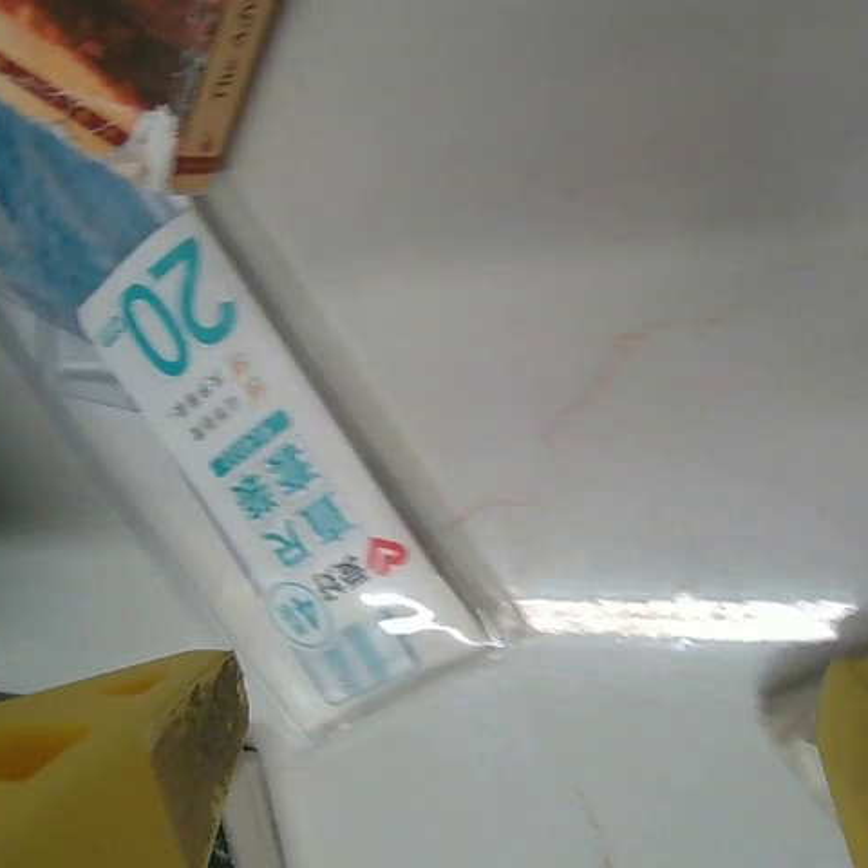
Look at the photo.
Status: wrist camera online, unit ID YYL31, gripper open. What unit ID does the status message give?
YYL31
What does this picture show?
It shows a clear packet labelled with a large 20 and Chinese characters, lying on a light surface between a gripper's yellow fingers.
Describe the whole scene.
A clear plastic packet with a white label lies on a pale, glossy surface that has a few faint reddish marks and a bright reflection. At the top left, next to something blue, is part of an orange and brown item with printed lettering. Yellow gripper fingers show at the bottom left and right edges.
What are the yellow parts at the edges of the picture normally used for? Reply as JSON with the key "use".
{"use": "gripping and picking up objects"}
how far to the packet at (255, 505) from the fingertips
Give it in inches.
4.9 inches
